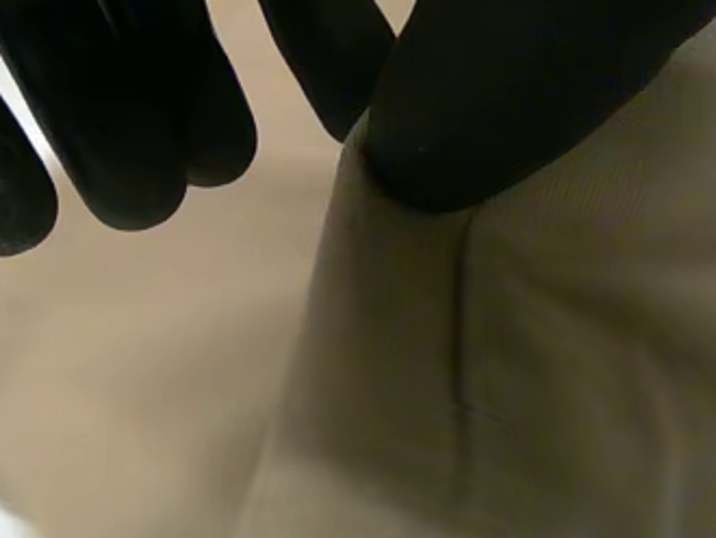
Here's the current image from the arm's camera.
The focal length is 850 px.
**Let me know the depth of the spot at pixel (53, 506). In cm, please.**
Somewhere near 32.1 cm.

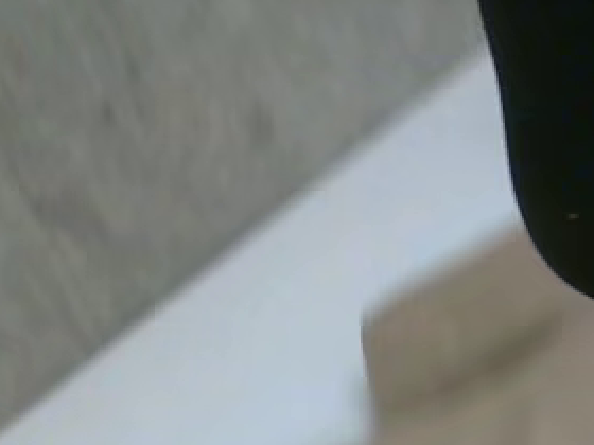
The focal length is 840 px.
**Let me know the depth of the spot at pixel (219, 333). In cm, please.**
Somewhere near 54.6 cm.

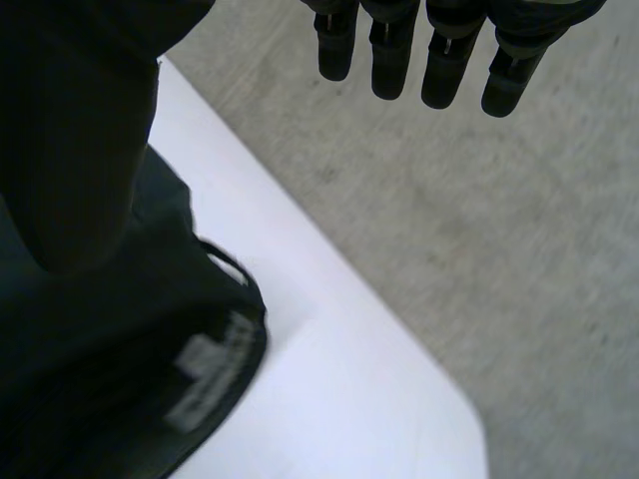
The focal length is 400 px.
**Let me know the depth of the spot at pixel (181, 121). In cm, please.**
Somewhere near 53.0 cm.

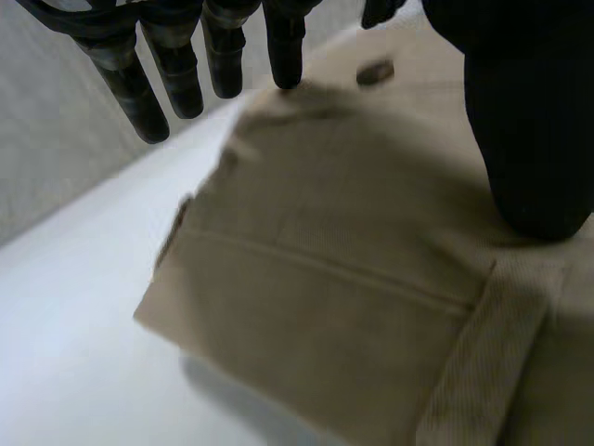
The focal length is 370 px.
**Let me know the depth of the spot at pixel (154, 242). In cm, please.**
Somewhere near 28.7 cm.

